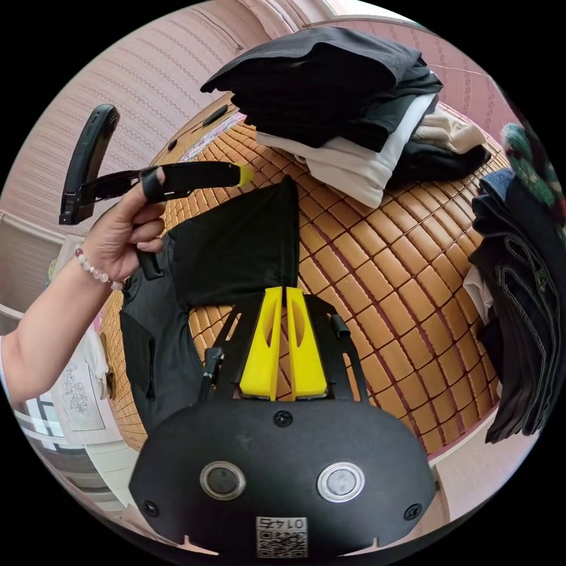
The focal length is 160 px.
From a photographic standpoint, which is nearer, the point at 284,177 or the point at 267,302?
the point at 267,302

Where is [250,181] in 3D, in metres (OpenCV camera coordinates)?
(-0.054, -0.171, 0.229)

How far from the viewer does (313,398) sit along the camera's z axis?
5.6 centimetres

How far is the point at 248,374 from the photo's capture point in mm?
62

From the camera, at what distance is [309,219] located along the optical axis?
177 millimetres

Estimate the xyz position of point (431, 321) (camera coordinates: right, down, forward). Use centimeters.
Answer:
(13.2, 3.0, 11.2)

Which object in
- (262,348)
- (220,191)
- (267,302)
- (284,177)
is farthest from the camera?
(220,191)

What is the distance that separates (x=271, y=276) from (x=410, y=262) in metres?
0.143

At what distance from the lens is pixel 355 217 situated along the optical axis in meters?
0.156

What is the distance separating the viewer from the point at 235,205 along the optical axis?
22.6cm

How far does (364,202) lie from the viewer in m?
0.129

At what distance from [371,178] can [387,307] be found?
11.5cm

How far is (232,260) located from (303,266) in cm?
9.5

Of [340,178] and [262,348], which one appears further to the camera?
[340,178]

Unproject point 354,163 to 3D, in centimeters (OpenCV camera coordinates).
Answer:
(6.2, -11.1, 11.4)

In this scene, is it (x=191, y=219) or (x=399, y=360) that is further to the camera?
(x=191, y=219)

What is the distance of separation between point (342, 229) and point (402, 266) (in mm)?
72

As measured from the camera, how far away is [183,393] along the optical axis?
0.194m

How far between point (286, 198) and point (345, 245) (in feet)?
0.317

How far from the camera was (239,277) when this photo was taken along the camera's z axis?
196 millimetres

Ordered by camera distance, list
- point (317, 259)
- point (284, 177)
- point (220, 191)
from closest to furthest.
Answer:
1. point (317, 259)
2. point (284, 177)
3. point (220, 191)

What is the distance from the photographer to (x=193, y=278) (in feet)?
0.756
